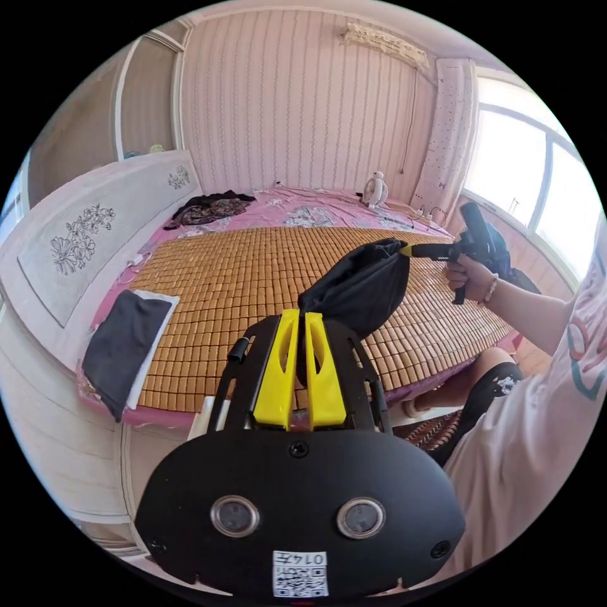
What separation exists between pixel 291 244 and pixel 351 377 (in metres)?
0.736

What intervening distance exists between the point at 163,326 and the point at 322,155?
2004 millimetres

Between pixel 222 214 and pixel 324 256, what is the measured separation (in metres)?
0.769

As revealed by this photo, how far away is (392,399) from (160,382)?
55.8 cm

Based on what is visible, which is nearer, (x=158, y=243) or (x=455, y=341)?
(x=455, y=341)

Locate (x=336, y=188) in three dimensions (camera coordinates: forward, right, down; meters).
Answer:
(1.726, 0.333, -1.346)

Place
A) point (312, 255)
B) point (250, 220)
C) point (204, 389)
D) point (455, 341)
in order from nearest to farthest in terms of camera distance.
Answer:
point (204, 389) → point (455, 341) → point (312, 255) → point (250, 220)

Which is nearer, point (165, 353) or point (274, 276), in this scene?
point (165, 353)

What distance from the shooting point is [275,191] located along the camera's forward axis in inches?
57.36

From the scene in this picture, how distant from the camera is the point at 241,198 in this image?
1187mm

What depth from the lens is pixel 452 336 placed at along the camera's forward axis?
45.0 centimetres

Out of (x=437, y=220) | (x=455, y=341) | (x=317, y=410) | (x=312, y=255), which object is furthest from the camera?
(x=437, y=220)

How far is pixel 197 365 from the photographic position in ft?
1.173

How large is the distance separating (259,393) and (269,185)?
2082mm

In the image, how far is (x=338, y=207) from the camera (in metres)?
1.180

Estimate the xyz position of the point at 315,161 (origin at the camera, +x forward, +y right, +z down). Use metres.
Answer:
(1.474, 0.091, -1.521)

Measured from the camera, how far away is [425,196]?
1.599m

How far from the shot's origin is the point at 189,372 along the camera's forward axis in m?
0.343

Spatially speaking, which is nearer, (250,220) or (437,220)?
(250,220)

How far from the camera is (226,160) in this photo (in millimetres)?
1307

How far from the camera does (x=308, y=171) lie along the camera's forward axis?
5.070ft

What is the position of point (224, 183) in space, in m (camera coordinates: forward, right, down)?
(1.489, -0.869, -1.317)

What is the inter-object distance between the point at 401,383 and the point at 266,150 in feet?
6.791
